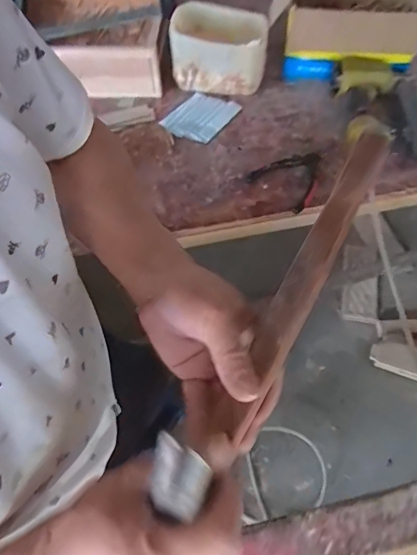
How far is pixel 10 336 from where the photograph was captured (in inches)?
9.98

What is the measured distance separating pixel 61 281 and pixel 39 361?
0.232ft

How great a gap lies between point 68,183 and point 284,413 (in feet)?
3.594

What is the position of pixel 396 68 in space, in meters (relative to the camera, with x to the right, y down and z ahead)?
(0.365, -0.407, 0.823)

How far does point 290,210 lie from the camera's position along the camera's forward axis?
0.698m

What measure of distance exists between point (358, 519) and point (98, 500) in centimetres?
29.4

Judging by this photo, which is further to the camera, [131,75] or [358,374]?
[358,374]

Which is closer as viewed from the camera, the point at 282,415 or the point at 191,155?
the point at 191,155

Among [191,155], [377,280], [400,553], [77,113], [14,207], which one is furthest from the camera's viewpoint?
[377,280]

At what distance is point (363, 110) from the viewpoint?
2.555 feet

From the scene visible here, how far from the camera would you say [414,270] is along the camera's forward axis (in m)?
1.564

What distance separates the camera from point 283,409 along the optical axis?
128.8 cm

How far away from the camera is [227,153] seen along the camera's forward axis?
2.549ft

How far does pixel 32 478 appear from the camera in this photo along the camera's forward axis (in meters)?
0.277

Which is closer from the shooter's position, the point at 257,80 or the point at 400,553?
the point at 400,553

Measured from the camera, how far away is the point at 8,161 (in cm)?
24.7

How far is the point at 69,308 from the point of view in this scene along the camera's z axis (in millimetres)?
346

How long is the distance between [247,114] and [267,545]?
71.4cm

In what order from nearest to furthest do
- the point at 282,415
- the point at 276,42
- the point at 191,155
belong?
the point at 191,155 < the point at 276,42 < the point at 282,415

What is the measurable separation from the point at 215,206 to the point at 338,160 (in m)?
0.244

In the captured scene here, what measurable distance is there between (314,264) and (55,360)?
19.8 centimetres

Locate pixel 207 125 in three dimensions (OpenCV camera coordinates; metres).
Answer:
(-0.002, -0.294, 0.815)

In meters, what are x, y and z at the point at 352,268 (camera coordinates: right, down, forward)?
(0.510, -0.031, 1.500)
